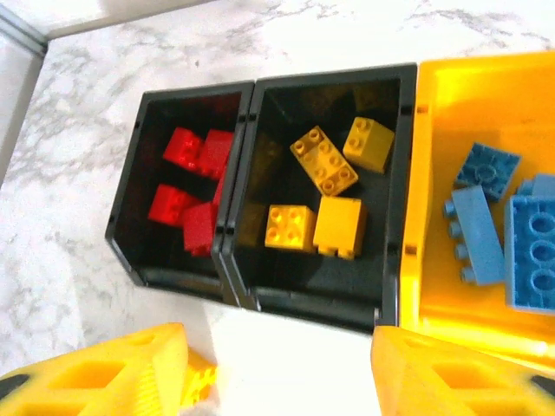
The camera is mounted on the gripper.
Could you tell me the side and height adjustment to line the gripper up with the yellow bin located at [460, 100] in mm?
123 mm to the right, 44 mm up
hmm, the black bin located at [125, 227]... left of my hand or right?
left
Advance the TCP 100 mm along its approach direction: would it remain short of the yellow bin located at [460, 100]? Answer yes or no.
yes
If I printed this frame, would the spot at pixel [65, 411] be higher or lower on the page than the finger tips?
lower
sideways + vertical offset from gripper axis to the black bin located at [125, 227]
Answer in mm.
138 mm to the left, 67 mm down
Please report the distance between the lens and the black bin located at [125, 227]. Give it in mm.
approximately 301 mm
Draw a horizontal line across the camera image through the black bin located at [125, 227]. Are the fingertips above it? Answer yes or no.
no
